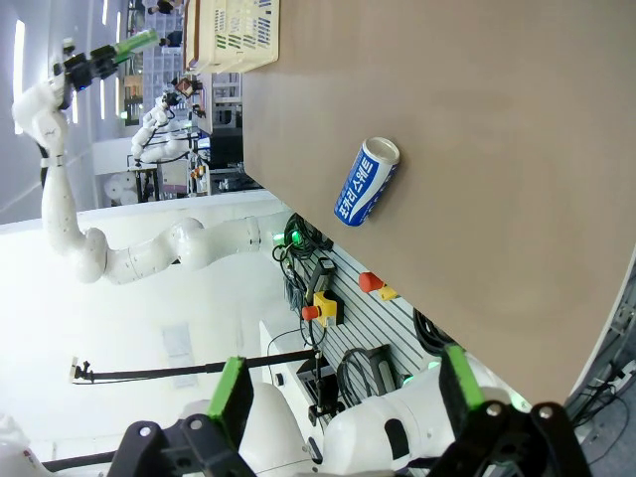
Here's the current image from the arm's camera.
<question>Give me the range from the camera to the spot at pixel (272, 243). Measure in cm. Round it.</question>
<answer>114cm</answer>
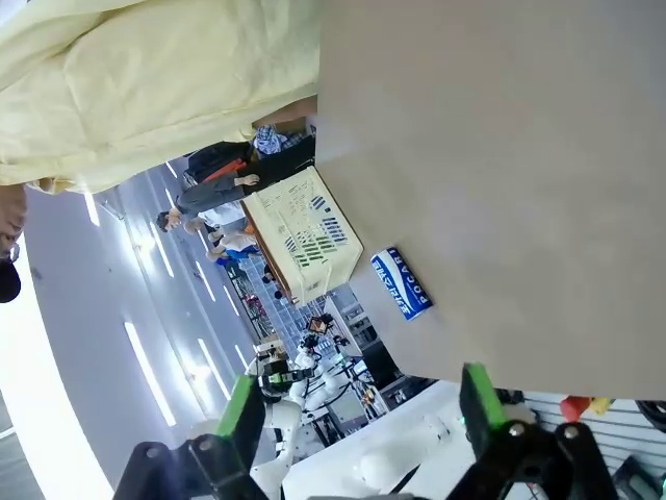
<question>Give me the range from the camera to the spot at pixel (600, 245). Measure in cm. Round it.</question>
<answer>25cm</answer>
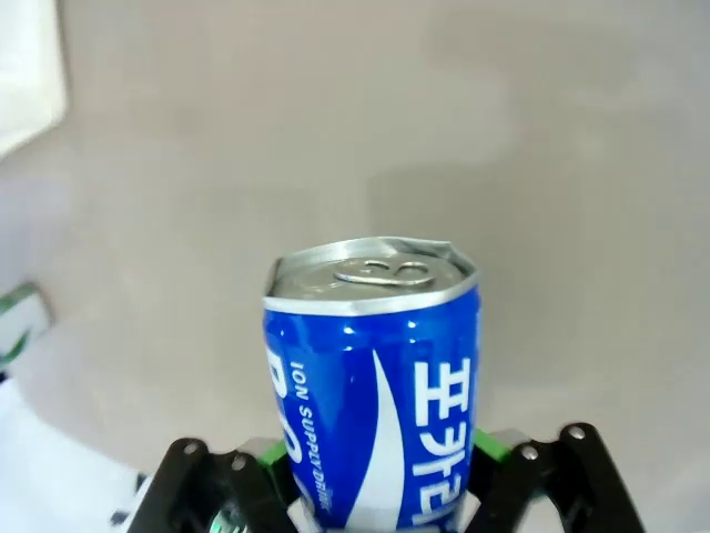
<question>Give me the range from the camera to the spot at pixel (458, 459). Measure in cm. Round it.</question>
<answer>9cm</answer>
